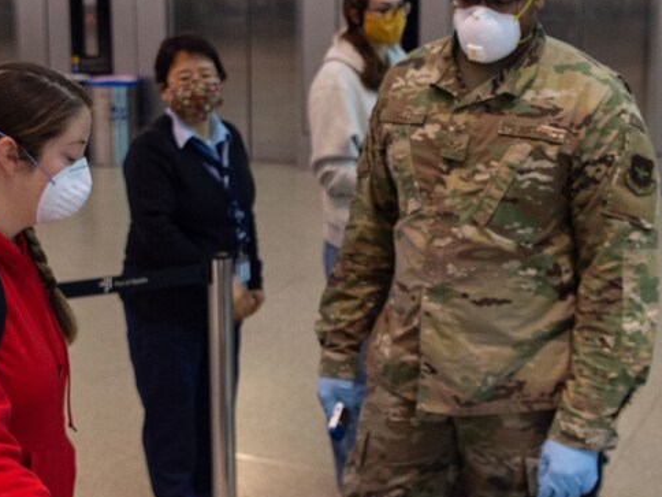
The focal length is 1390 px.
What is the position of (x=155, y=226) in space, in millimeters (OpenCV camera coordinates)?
(-480, -59, 3803)

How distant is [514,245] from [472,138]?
0.22 m

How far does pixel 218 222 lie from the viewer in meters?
3.91

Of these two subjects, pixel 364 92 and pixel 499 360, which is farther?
pixel 364 92

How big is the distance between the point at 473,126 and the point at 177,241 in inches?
53.2

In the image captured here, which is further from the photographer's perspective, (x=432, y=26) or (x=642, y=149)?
(x=432, y=26)

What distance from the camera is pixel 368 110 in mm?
4341

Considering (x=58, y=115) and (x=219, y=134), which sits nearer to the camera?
(x=58, y=115)

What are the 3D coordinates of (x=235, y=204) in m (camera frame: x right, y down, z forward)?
(-0.27, -0.12, 4.00)

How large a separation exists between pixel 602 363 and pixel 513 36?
2.06 feet

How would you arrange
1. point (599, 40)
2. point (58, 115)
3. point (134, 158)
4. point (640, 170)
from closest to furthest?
1. point (58, 115)
2. point (640, 170)
3. point (134, 158)
4. point (599, 40)

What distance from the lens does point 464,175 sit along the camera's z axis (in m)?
2.65

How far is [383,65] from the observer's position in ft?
14.4

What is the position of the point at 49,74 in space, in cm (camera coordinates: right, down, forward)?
(-40, -24, 198)

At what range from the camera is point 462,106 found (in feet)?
8.73

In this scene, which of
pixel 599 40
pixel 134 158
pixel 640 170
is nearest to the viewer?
pixel 640 170

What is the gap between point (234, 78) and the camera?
1286 centimetres

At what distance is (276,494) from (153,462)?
2.39ft

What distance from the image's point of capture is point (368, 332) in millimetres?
2975

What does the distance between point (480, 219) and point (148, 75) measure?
34.4 ft

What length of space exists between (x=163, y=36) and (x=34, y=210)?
1066cm

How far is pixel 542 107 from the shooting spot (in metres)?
2.60

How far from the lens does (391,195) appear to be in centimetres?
285
